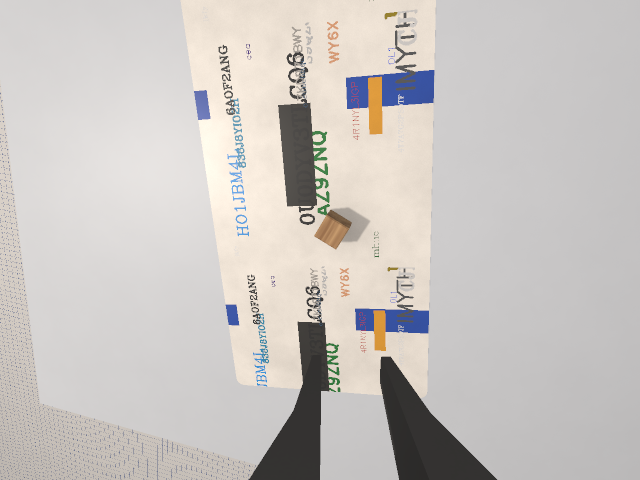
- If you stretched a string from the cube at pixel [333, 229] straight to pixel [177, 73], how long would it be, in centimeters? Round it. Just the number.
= 22
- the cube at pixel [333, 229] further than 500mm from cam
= no
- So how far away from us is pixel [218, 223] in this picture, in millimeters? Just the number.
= 430
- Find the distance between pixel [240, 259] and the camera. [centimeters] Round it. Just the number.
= 44
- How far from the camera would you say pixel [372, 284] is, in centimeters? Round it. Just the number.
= 42
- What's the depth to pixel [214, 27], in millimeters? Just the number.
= 368
